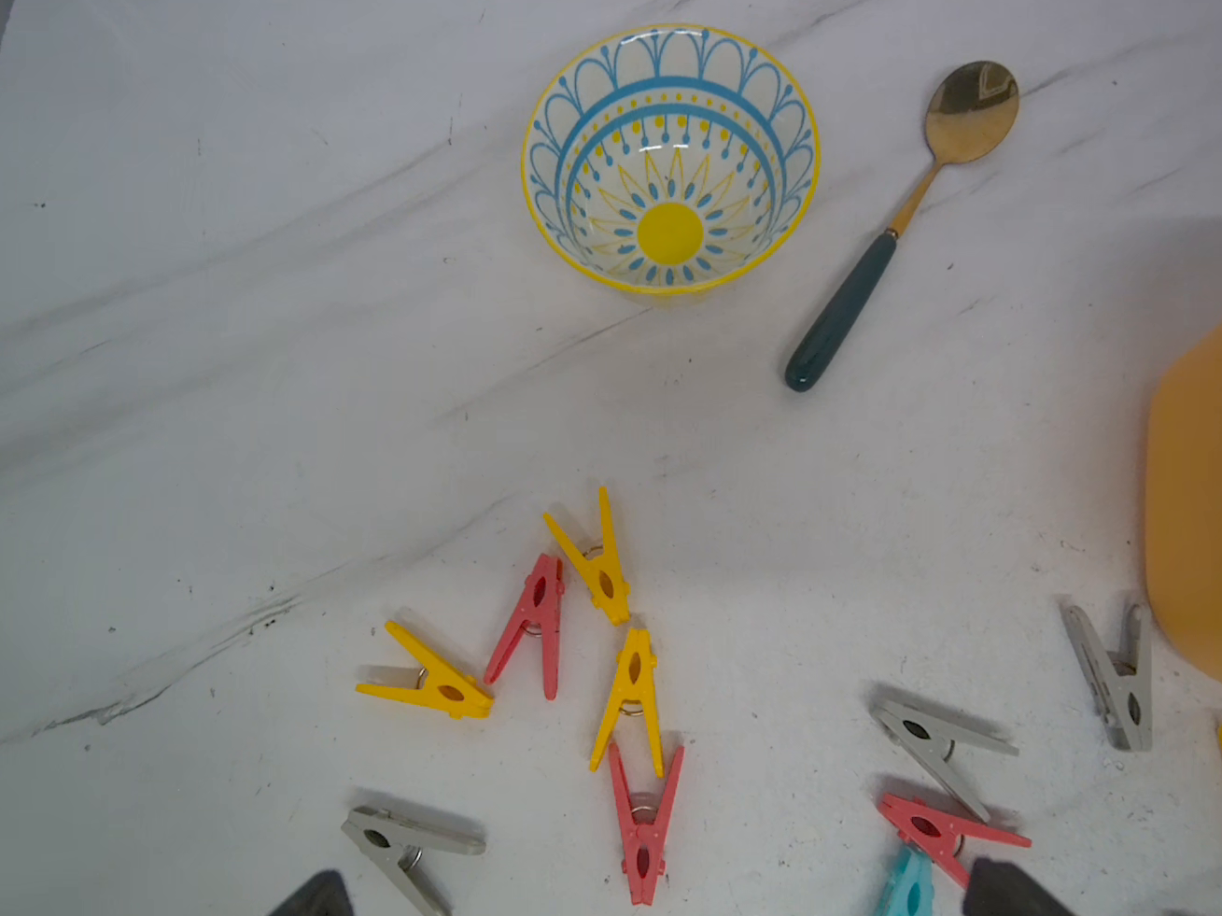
The estimated width of the patterned bowl is 12.0 cm.
The camera is separated from the red clothespin at x=538, y=609 by 25.9 cm.
Out of the gold spoon and the grey clothespin at x=395, y=842, closest to the camera is the grey clothespin.
